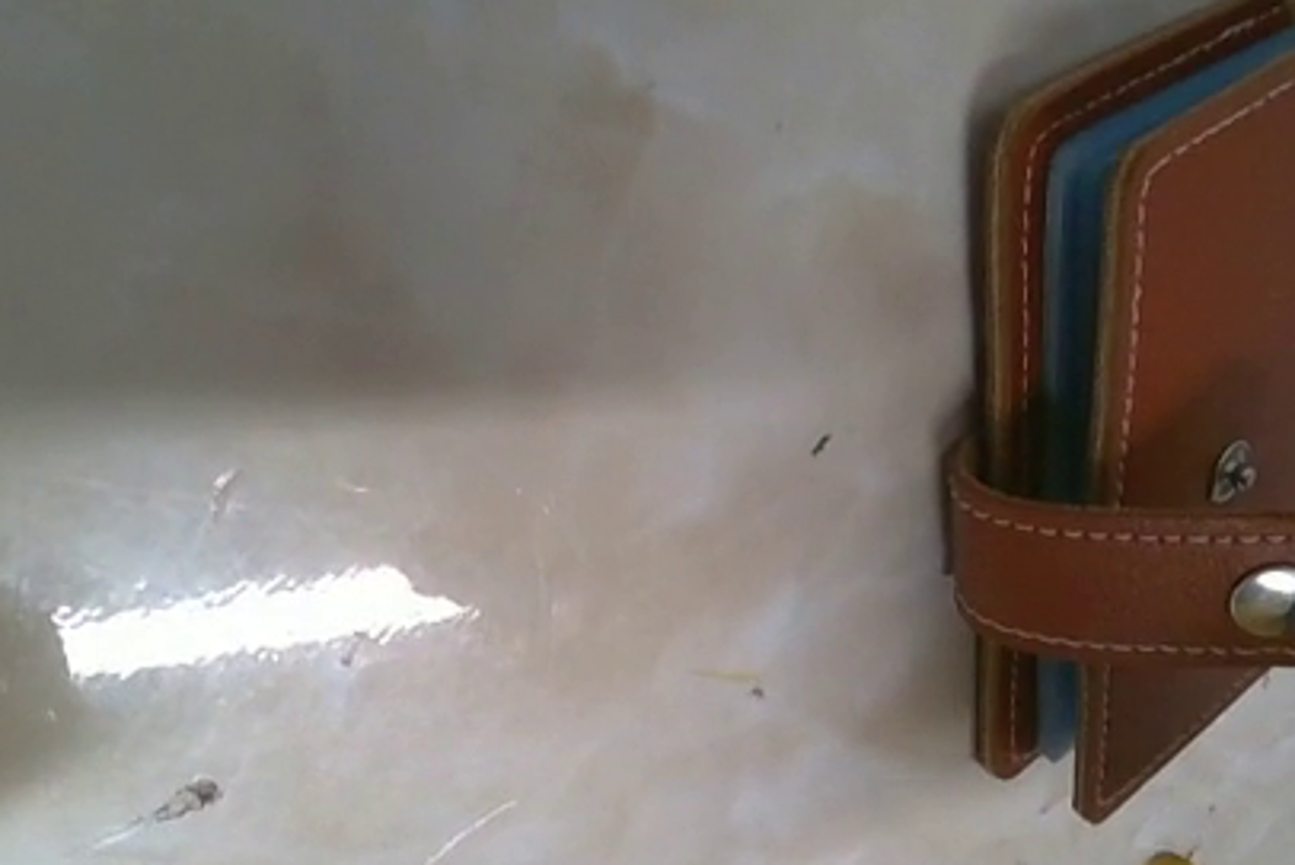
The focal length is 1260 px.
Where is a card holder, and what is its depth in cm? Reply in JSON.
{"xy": [1200, 556], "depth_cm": 14.2}
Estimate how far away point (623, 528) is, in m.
0.133
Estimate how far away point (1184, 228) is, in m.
0.136
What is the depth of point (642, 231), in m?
0.120
